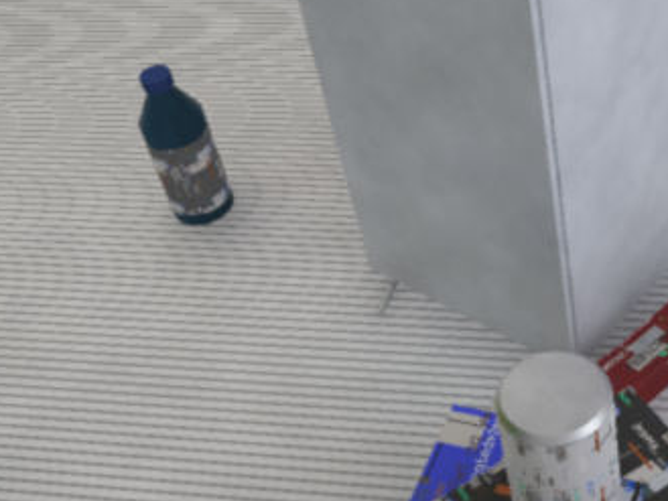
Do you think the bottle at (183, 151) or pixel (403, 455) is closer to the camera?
The nearer one is pixel (403, 455).
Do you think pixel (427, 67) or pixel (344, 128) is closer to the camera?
The nearer one is pixel (427, 67).
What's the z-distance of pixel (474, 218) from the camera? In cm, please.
Close to 103.0 centimetres.
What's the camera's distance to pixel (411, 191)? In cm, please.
That's 107.5 centimetres.
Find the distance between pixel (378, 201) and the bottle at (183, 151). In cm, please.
I'd say 22.9 centimetres.
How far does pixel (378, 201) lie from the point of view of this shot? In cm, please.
Around 112.6 centimetres.
